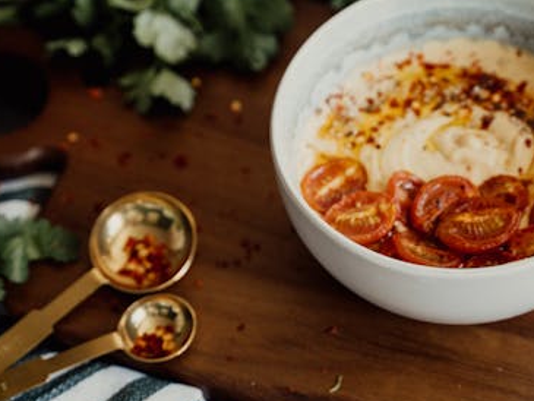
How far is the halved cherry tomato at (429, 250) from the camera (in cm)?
61.5
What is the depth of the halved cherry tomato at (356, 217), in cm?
62.3
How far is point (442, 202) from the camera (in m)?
0.627
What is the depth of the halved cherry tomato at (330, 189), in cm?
64.6
